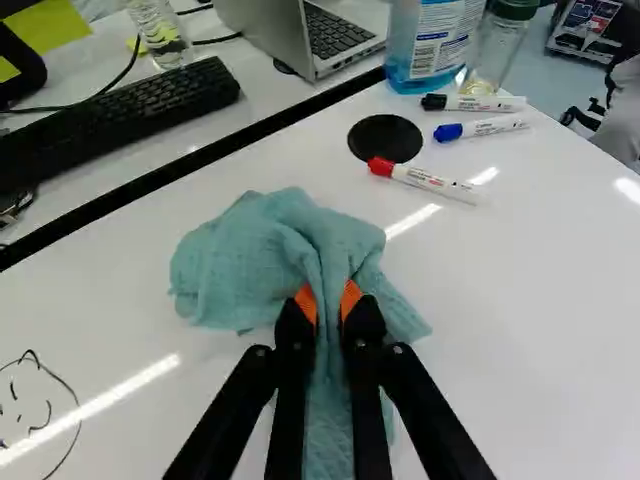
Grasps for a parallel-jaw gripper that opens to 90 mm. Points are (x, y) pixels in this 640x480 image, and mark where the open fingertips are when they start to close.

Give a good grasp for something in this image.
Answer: [[432, 170], [432, 203]]

